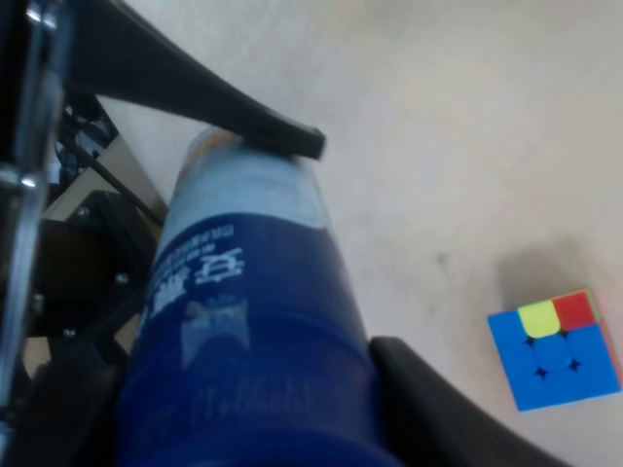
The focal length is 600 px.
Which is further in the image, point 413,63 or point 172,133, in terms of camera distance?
point 172,133

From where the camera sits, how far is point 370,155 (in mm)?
446

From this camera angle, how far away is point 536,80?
0.39 meters

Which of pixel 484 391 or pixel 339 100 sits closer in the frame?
pixel 484 391

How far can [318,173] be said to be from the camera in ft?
1.53

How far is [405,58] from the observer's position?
0.44 m

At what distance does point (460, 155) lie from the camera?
0.41 m

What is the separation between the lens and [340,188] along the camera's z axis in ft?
1.50

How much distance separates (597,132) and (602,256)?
0.08 m

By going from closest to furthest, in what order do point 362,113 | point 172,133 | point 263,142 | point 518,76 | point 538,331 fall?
point 263,142
point 538,331
point 518,76
point 362,113
point 172,133

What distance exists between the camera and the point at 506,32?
0.40 meters

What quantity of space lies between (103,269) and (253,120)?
35.6cm

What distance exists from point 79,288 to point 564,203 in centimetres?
35.3

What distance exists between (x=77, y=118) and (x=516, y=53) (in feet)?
4.42

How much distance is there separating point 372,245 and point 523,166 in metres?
0.12

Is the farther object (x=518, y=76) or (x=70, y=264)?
(x=70, y=264)

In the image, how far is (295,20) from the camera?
48.3cm

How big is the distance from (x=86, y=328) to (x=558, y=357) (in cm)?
35.8

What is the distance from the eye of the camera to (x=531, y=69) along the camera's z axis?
394 millimetres

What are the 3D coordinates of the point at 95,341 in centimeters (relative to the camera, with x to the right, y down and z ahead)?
(-18.2, 7.9, 49.5)

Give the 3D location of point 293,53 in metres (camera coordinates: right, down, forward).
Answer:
(-0.019, -0.154, 0.482)

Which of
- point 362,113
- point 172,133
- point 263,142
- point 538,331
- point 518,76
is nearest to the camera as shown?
point 263,142

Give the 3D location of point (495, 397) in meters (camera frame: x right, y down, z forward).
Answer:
(0.118, 0.100, 0.397)
